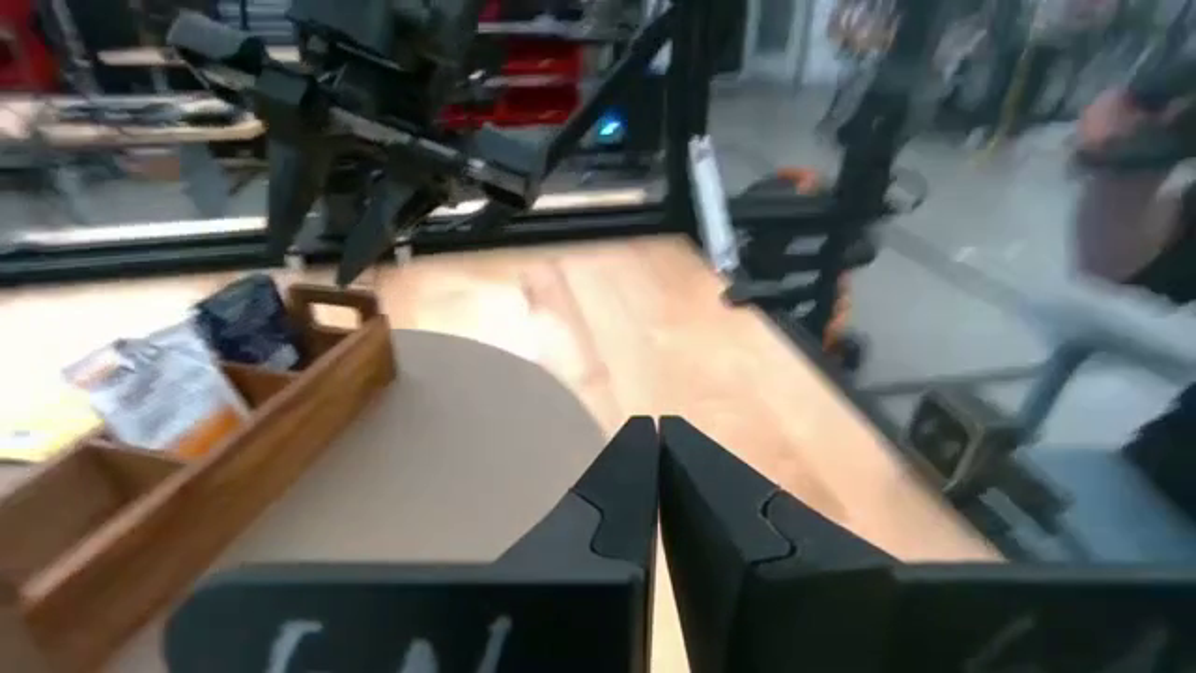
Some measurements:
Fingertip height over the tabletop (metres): 0.172
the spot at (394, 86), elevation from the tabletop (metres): 0.202
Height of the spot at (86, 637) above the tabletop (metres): 0.022
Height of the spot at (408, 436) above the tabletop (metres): 0.000
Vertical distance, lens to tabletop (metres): 0.243
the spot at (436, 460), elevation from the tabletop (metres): 0.000
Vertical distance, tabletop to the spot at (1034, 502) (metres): 0.031
